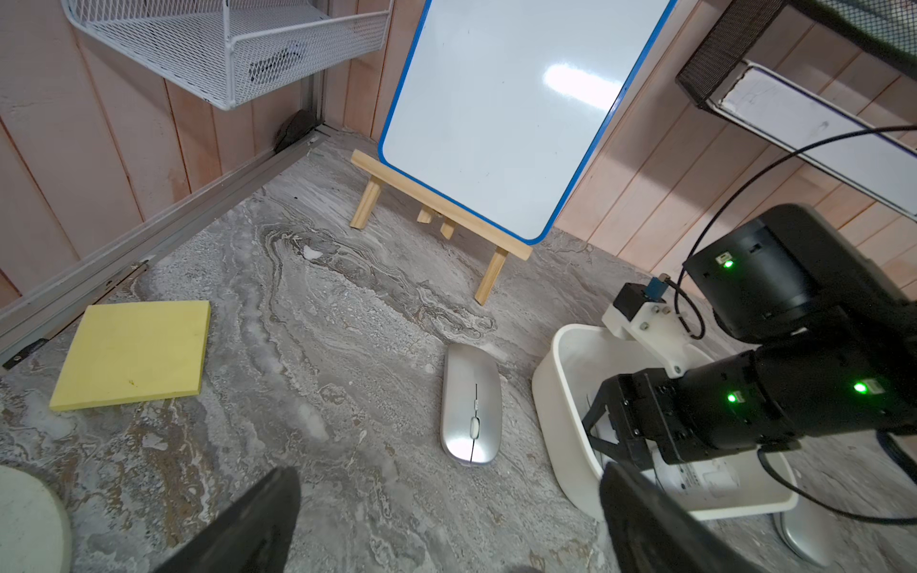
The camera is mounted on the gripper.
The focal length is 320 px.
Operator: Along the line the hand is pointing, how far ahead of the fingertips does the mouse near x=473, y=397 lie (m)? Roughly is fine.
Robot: 0.15
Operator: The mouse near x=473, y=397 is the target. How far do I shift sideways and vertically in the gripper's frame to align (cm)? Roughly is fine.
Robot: 2 right, 12 down
